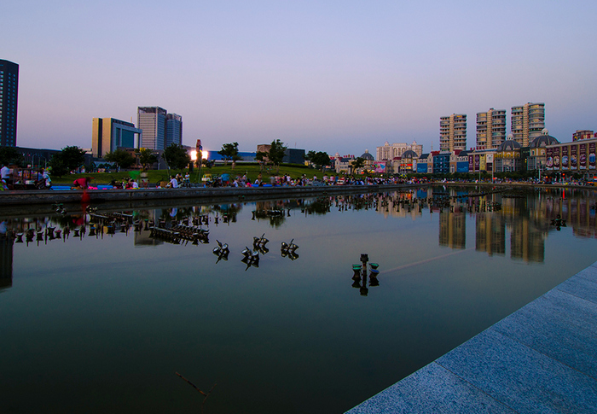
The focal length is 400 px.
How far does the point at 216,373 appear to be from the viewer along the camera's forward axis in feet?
18.8

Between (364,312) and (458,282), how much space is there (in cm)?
426

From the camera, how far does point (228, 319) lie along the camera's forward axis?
7.95 metres

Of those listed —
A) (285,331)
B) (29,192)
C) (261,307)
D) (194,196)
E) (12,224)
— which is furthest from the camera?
(194,196)

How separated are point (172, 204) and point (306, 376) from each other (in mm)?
31638

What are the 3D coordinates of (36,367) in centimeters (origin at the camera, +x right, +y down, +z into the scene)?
(-381, 232, 567)

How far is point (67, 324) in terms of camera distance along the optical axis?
7.35 m

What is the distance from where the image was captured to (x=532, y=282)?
38.4 feet

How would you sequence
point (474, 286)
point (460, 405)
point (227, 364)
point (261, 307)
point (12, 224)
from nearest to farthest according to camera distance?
point (460, 405)
point (227, 364)
point (261, 307)
point (474, 286)
point (12, 224)

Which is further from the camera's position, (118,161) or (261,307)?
(118,161)

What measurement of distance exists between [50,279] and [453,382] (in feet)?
33.5

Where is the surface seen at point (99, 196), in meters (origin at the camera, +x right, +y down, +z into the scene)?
(-16.56, -0.85, 32.34)

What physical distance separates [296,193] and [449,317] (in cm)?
5058

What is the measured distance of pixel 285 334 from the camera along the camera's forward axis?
7314 mm

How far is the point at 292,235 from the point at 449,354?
50.6 feet

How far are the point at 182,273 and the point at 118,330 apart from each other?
14.4 ft

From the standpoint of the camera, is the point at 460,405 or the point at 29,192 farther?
the point at 29,192

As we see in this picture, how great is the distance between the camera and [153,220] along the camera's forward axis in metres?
23.2

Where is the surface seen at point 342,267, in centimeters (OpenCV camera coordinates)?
(140, 196, 1315)

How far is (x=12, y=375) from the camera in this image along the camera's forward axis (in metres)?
5.43

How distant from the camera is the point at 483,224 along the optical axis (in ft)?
86.7

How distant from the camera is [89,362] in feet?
19.3
